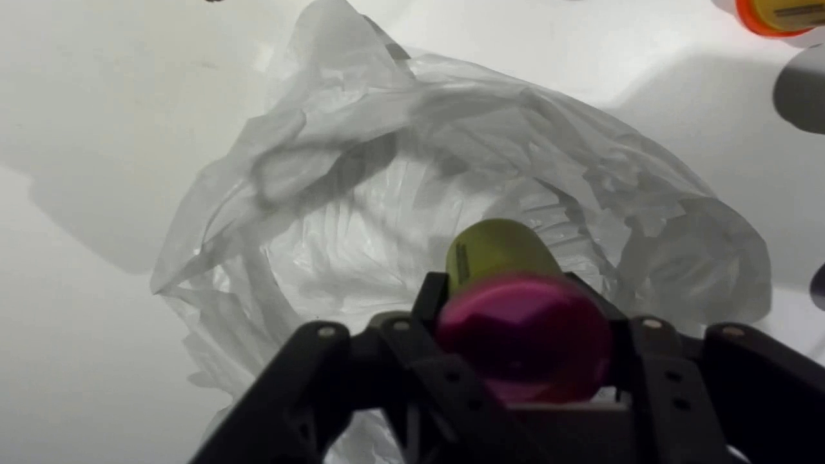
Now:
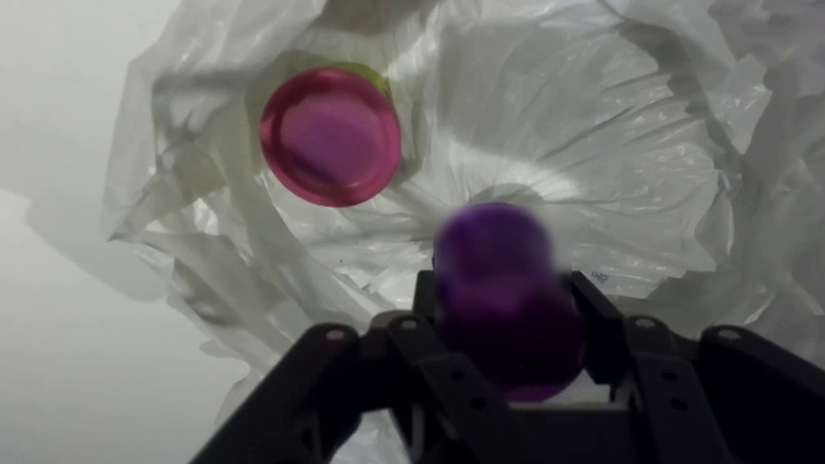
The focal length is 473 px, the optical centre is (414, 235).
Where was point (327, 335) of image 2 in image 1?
on the gripper
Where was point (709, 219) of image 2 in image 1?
hidden
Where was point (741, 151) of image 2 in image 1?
[614, 265]
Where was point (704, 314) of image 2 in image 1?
hidden
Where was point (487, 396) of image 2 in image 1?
on the gripper
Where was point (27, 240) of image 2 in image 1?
[62, 273]
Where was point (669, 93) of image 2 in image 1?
[566, 219]
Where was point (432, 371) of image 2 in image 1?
on the gripper
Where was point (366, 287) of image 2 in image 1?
hidden
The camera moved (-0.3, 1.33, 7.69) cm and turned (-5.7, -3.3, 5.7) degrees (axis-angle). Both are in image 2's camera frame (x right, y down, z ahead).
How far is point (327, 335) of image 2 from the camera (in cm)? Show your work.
In image 1: it moves with the camera, so can't triangulate
Depth ≈ 11.7 cm
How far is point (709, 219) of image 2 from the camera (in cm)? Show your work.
In image 1: hidden, so can't triangulate
Depth ≈ 22.2 cm
